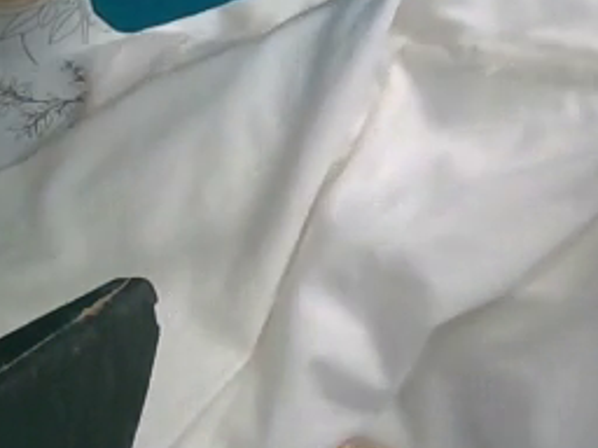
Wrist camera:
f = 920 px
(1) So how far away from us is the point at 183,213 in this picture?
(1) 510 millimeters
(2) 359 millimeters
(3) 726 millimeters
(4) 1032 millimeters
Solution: 2
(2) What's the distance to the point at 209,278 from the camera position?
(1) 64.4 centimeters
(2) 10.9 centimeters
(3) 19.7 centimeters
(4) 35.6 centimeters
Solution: 4
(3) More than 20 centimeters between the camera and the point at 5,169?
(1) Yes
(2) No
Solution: 1
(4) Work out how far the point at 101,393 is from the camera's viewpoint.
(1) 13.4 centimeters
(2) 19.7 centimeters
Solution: 1
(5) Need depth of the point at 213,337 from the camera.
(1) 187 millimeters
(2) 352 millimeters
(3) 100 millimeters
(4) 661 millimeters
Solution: 2
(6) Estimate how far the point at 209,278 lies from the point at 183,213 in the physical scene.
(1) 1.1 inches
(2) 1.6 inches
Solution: 1
